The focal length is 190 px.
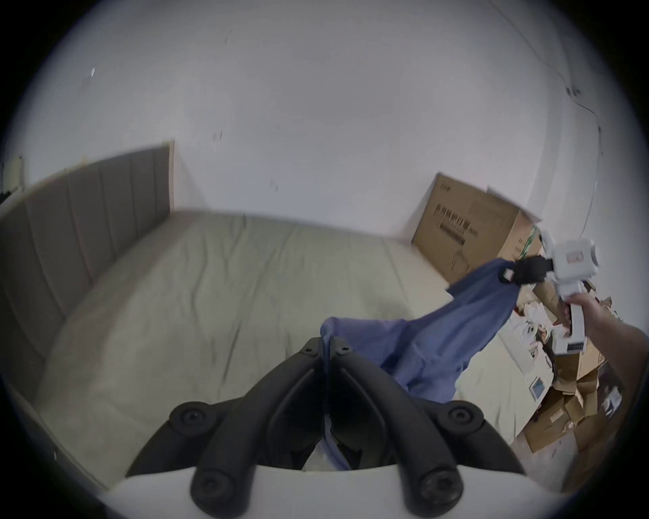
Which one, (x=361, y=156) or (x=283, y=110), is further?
(x=361, y=156)

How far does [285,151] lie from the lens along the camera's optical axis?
0.831 m

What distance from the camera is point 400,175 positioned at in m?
0.977

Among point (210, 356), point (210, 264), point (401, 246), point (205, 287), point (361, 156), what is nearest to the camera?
point (210, 356)

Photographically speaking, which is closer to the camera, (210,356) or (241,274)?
(210,356)

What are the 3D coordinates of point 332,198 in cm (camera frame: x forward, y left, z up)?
(100.2, -4.2, 33.2)

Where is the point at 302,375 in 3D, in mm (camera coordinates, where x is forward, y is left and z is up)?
(73, 10, -50)

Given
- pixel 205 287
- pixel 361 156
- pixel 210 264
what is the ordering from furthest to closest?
pixel 361 156 > pixel 210 264 > pixel 205 287

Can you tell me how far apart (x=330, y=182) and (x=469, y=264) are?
81.2 centimetres

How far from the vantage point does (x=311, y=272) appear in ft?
2.156

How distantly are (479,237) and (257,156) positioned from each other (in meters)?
1.130

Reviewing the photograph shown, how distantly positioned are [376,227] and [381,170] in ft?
1.150

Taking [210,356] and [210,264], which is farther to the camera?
[210,264]

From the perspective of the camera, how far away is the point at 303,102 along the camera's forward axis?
2.310 feet

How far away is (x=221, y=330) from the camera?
383 millimetres

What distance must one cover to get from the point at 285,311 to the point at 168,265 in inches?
17.02

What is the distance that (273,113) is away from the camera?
712 millimetres

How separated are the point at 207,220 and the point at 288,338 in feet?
2.438

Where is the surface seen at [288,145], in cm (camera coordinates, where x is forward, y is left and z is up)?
(81.6, 17.6, 55.8)

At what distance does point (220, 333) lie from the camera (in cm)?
37.6

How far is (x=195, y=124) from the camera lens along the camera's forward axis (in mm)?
651

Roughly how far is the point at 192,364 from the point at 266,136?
0.941 m

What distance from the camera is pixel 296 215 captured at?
3.346 ft
